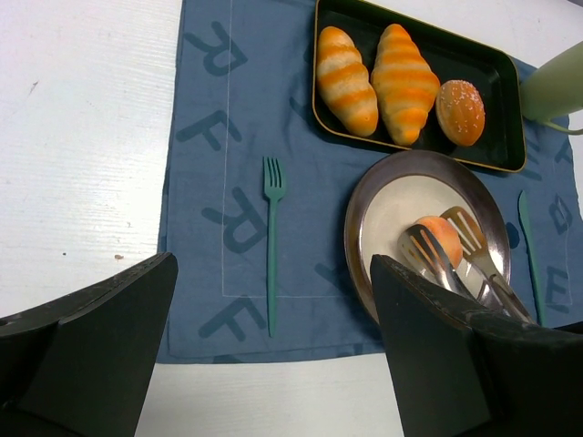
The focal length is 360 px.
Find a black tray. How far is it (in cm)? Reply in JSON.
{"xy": [454, 56], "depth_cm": 48.9}
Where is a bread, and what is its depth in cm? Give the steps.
Pixel: (347, 93)
Opposite edges: (326, 27), (360, 135)
Size in pixels = sqrt((360 - 326)^2 + (135 - 27)^2) = 113 px
Actual size ≈ 12.8 cm
Depth = focal length * actual size / size in pixels = 360 * 12.8 / 113 = 40.8 cm
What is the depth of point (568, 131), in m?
0.477
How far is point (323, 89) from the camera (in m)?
0.384
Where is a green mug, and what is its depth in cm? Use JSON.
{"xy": [551, 95], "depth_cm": 47.4}
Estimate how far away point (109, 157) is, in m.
0.319
